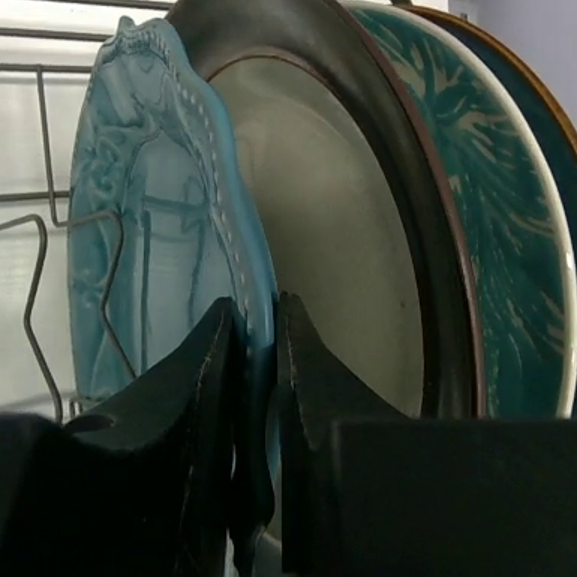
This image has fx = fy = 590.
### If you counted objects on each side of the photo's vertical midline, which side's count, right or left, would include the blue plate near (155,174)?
left

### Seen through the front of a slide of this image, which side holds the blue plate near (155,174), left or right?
left

